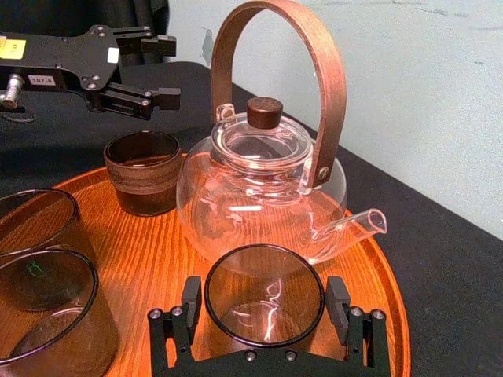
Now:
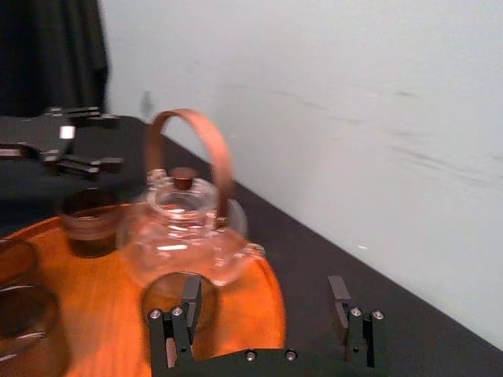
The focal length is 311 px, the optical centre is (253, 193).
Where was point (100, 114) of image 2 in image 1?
[153, 36]
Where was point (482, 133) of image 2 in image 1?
out of view
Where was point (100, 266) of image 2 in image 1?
[155, 227]
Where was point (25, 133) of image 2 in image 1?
[63, 56]
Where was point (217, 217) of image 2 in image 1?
[314, 168]
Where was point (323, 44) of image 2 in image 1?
out of view
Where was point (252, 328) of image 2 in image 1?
hidden
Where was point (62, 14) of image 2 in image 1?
out of view
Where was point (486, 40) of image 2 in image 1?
out of view
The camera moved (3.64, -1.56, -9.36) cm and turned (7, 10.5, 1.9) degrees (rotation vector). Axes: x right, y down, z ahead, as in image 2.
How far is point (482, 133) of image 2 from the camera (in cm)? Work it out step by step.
Same point in image 1: out of view, so can't triangulate
Estimated depth ≈ 30.7 cm
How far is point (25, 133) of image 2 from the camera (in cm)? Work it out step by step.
Same point in image 1: (63, 56)
Lens distortion: small
Corrected for the turn = (63, 56) rotated by (-7, -10.5, -1.9) degrees = (-19, 91)
Shift in x = -19 - 25 = -44 px
Pixels from centre = -19 - 253 = -272 px
Depth = (focal length × move right - pixels from centre × move ahead) / shift = (311 × 3.64 - (-272) × (-9.36)) / (-44) = (1132.04 - 2545.92) / (-44) = -1413.88 / (-44) = 32.1 cm
